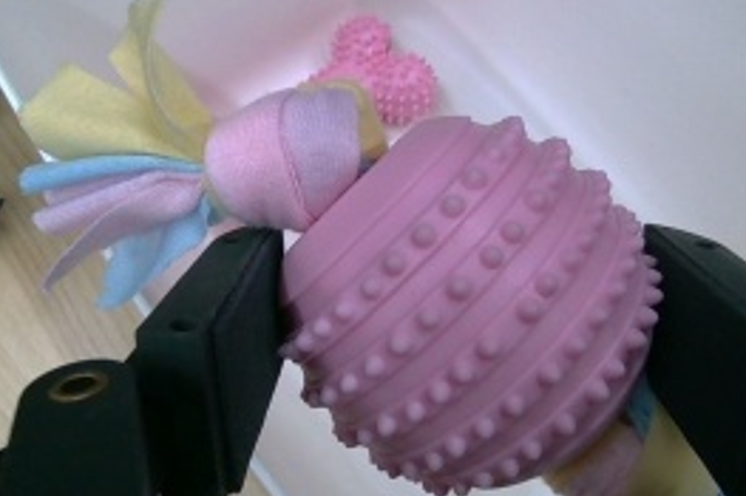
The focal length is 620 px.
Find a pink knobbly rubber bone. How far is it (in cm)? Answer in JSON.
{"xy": [395, 77], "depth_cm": 27.5}
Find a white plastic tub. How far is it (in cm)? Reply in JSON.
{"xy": [665, 26], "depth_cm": 20.9}
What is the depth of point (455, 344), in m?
0.077
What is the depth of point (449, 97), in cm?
30.0
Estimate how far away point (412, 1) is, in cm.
30.2
